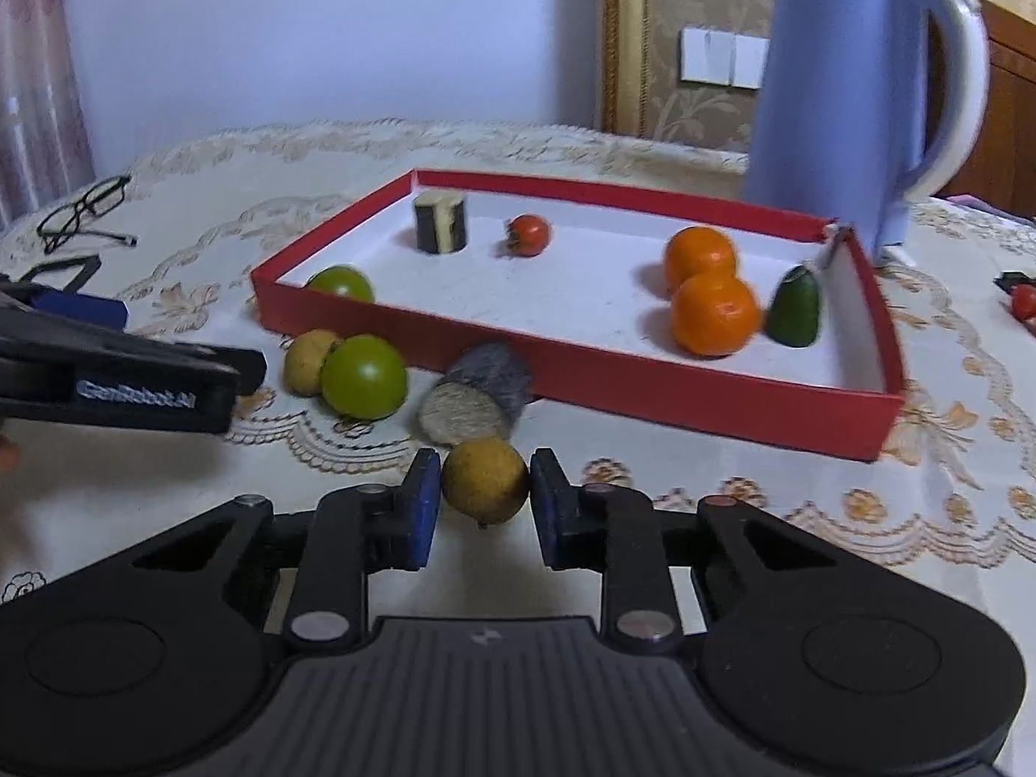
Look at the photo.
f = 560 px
<question>If the photo were cut vertically halfway between the dark cut stub and the blue kettle, would the blue kettle be on the right or left piece?</question>
<answer>right</answer>
<question>Is there more horizontal room between the green tomato at (342, 284) and the left edge of the photo than between it and the right edge?</question>
<answer>no</answer>
<question>Horizontally in the camera view, the space between the green fruit at (795, 306) and the dark cut stub lies on which side of the dark cut stub, right or left?</question>
<answer>right</answer>
<question>A caption banner slides in from one edge of the photo. From which edge, top or bottom, must it come to cover the dark cut stub before the blue kettle?</question>
<answer>bottom</answer>
<question>Suppose the picture is mirrored top-to-bottom. Is the green tomato at (342, 284) then to the left or right of the red tomato at (528, 234)?</question>
<answer>left</answer>
<question>With +z pointing forward from the camera, does the dark cut stub have the lesser z coordinate compared with the small brown fruit at (485, 479)?</question>
<answer>no</answer>
